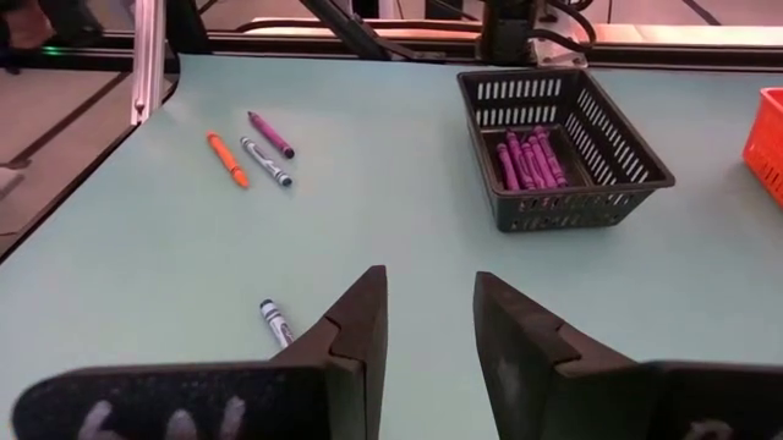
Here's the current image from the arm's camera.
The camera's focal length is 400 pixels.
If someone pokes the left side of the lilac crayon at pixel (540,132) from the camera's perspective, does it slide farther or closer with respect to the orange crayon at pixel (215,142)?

farther

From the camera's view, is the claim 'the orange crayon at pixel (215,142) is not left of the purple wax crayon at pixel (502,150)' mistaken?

yes

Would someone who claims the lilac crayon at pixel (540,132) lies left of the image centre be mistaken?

yes

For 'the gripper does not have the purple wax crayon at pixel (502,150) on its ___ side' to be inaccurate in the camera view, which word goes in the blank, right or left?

right

